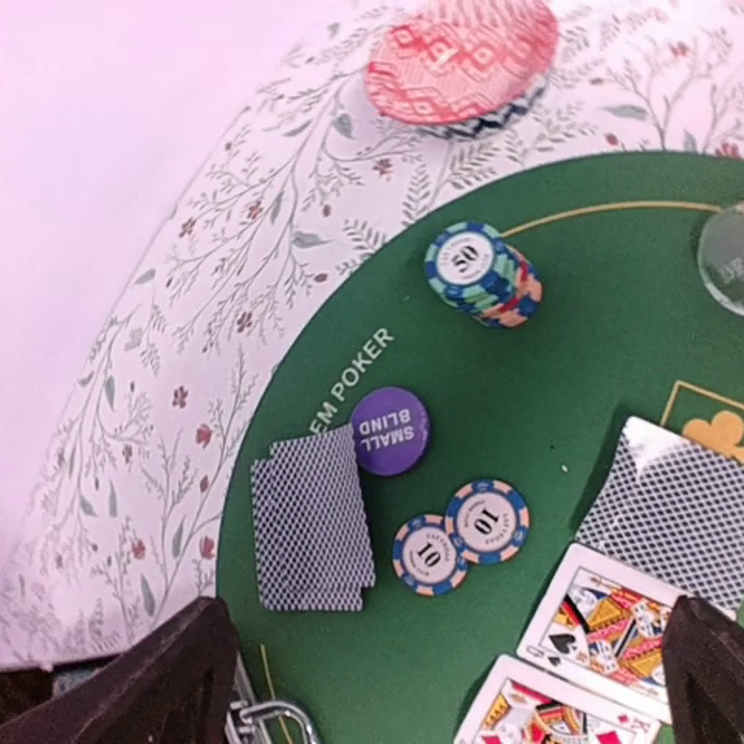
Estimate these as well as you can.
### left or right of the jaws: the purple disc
left

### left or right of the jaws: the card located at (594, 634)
right

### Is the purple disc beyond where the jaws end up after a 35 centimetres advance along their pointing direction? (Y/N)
N

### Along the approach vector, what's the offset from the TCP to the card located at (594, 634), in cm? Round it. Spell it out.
eight centimetres

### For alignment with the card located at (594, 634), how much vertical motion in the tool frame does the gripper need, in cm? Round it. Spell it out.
eleven centimetres down

